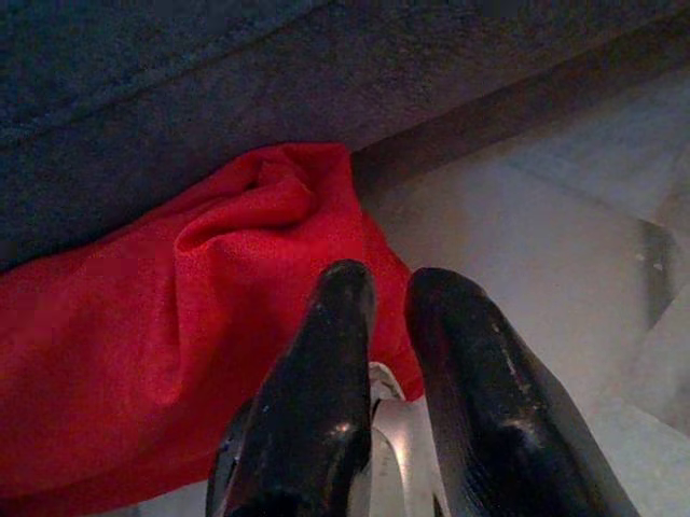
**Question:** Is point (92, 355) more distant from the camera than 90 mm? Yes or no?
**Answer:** Yes.

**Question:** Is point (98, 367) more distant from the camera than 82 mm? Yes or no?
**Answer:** Yes.

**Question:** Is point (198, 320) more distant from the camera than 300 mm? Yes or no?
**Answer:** No.

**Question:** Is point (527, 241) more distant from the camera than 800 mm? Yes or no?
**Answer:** No.

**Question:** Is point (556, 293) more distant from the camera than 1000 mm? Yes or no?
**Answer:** No.

